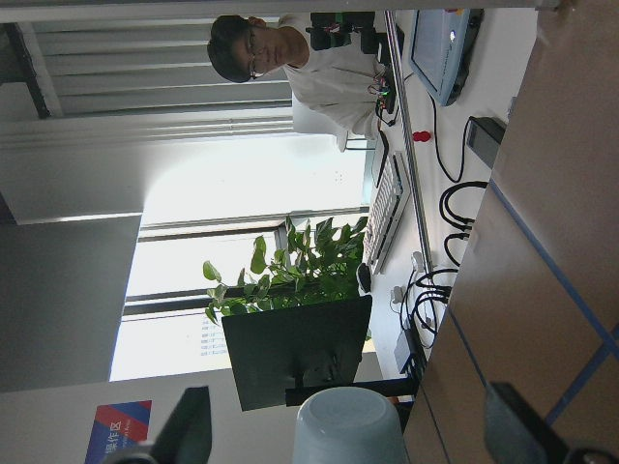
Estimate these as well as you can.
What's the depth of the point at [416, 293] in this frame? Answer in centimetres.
around 107.4 cm
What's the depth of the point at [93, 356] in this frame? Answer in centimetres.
around 280.0 cm
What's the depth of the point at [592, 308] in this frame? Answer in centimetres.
around 39.7 cm
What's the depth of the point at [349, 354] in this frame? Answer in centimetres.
around 107.9 cm
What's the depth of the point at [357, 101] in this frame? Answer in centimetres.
around 153.1 cm
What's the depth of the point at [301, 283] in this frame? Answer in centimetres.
around 299.9 cm
